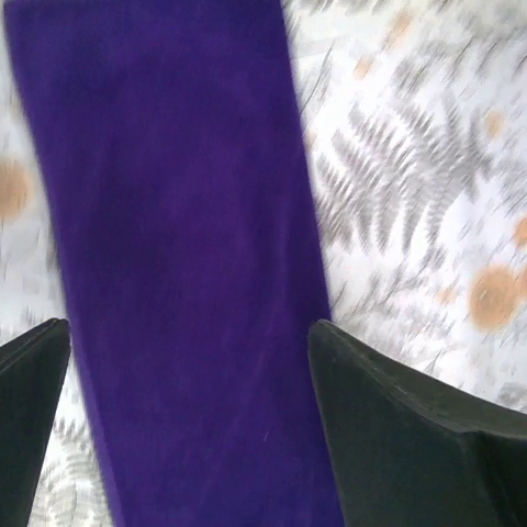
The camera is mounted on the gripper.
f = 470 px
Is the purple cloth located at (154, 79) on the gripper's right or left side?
left
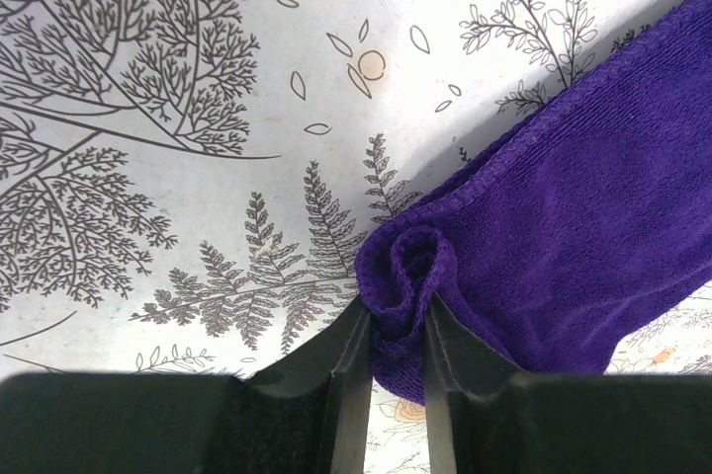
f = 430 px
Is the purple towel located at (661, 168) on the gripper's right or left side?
right
